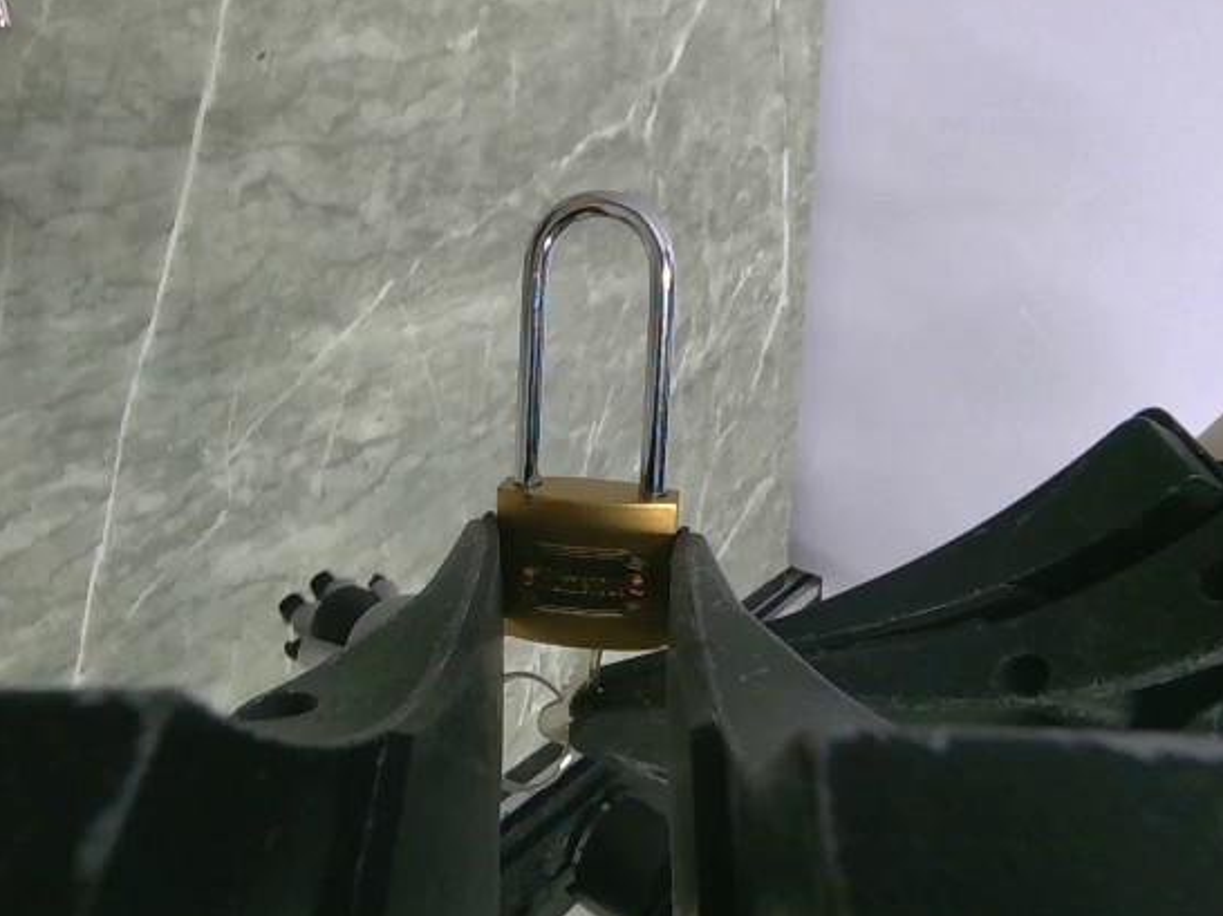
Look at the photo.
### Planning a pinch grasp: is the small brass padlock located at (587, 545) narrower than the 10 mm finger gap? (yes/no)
no

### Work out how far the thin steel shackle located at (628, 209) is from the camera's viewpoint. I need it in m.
Its depth is about 0.132 m.

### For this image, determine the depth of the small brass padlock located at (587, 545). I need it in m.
Estimated at 0.140 m.

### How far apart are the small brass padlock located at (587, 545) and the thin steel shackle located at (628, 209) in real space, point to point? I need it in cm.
It comes to 5.3 cm.

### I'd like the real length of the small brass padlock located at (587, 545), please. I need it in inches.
About 2.8 in, I think.

